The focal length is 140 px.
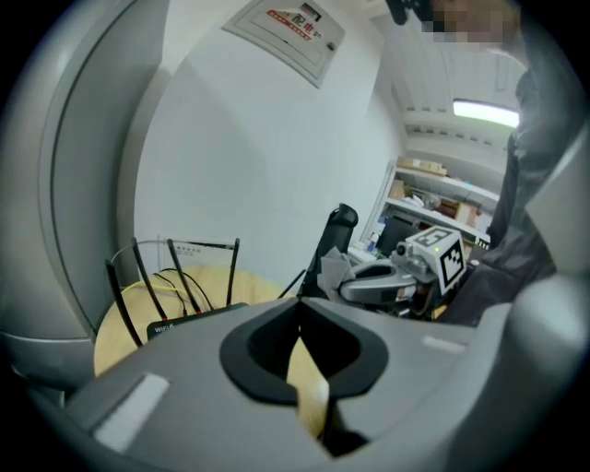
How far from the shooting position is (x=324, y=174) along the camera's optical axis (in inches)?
26.63

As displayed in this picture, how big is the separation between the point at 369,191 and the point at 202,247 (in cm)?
164.0

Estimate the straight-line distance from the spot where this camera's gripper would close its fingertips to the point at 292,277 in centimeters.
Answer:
78.2

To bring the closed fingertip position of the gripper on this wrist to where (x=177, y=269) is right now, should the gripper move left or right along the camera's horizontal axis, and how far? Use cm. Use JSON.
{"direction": "left", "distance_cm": 23.1}

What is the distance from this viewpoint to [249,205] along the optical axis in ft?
1.731

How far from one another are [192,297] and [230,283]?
0.305 ft

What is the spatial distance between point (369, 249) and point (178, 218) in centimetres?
163.8

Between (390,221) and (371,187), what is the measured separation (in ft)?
1.470

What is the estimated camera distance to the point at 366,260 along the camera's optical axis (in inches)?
48.34

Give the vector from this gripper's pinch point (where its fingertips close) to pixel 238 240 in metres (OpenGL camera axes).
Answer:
(-0.133, 0.041, -0.177)

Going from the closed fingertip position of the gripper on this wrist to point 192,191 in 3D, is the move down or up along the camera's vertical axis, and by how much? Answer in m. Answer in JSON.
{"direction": "up", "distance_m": 0.197}

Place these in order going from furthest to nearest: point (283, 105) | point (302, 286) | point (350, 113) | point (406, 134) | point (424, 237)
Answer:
point (406, 134), point (302, 286), point (350, 113), point (283, 105), point (424, 237)

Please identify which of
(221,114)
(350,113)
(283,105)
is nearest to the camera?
(221,114)

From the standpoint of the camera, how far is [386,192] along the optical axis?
5.119ft

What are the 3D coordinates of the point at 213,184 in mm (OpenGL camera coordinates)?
(-284, 170, -423)

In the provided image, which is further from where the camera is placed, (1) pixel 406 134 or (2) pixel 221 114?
(1) pixel 406 134

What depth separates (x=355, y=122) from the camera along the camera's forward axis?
0.647 metres

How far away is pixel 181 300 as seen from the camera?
29.6 centimetres

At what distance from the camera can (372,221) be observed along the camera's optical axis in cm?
168.5

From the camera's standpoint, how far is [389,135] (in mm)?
1301

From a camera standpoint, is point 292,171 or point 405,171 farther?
point 405,171

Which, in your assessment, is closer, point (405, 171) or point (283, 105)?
point (283, 105)

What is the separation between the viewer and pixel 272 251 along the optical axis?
685 mm

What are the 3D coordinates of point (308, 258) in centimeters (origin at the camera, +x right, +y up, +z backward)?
(7.8, -15.5, -87.3)

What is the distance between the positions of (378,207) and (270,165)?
1.629 m

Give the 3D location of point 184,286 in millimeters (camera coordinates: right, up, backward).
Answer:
(-226, -106, -229)

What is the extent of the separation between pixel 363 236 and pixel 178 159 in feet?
6.286
